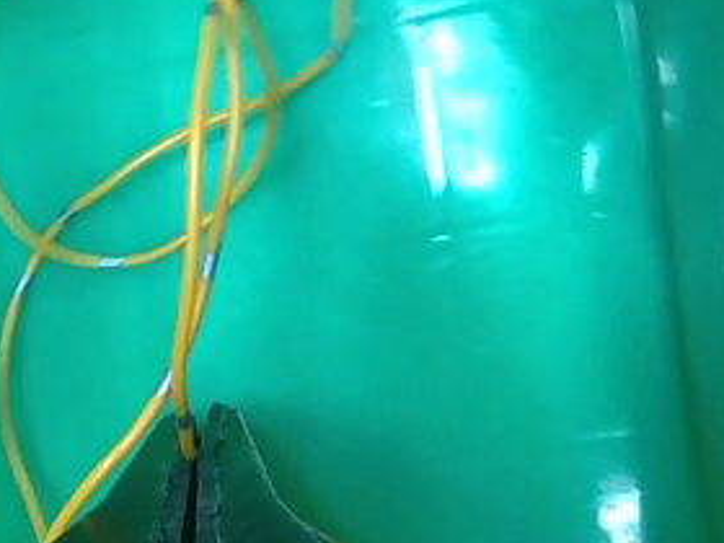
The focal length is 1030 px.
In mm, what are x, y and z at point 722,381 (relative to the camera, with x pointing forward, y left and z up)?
(138, -46, -14)

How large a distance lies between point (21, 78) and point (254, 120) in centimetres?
3.9

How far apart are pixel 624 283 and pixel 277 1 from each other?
6.6 centimetres

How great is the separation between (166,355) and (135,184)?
0.090 ft

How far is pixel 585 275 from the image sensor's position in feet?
0.498

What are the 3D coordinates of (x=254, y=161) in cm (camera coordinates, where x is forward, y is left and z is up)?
(15.7, 1.7, 1.7)

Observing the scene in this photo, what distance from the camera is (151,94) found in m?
0.159

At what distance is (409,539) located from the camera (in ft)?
0.505

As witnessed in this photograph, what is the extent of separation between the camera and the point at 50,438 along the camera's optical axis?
0.161 meters

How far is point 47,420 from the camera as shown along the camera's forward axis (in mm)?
161

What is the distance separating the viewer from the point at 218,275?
15.7 cm

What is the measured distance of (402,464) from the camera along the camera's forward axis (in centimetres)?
15.4

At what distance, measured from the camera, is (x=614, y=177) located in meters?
0.151

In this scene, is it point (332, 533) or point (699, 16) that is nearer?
point (699, 16)

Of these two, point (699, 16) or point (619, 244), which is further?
point (619, 244)

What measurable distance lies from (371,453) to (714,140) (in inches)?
2.54

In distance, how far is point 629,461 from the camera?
15.1 centimetres

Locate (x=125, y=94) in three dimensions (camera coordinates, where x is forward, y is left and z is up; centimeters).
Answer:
(15.9, 3.7, 2.8)

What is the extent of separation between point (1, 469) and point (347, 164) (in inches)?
2.88
